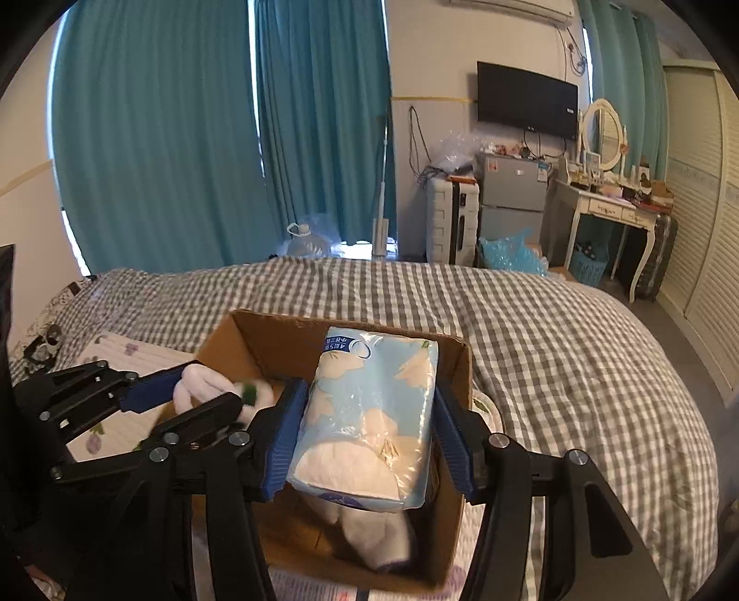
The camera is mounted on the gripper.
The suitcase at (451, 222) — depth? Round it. around 152 cm
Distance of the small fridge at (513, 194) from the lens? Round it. around 136 cm
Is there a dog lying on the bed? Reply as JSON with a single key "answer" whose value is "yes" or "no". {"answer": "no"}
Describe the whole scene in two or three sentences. In a bedroom, black gripper arms with blue pads hold a light-blue plastic-wrapped pack above an open cardboard box on a bed with a checked cover. Long teal curtains hang behind the bed. Further back are a wall-mounted TV, a small grey fridge, a pale suitcase and a white dressing table with an oval mirror.
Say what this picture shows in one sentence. A gripper holds a light-blue plastic-wrapped pack over a cardboard box on a bed in a furnished bedroom.
